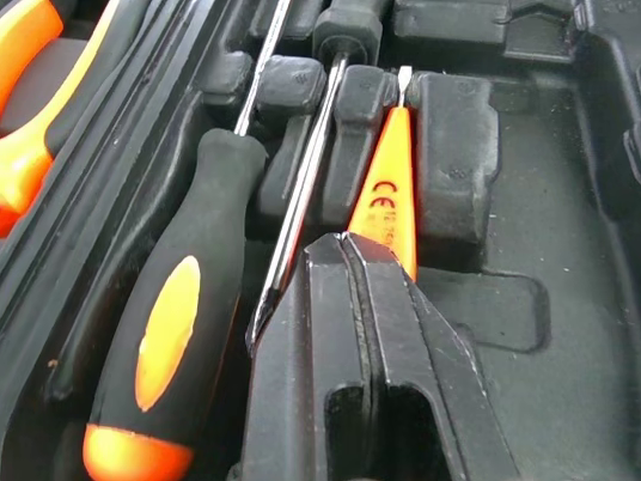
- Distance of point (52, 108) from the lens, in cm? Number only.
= 12.1
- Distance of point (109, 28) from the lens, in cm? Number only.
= 13.6
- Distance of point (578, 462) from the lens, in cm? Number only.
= 9.7
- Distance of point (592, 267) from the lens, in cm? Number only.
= 11.7
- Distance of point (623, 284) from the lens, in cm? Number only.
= 11.4
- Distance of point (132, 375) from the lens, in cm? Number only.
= 8.8
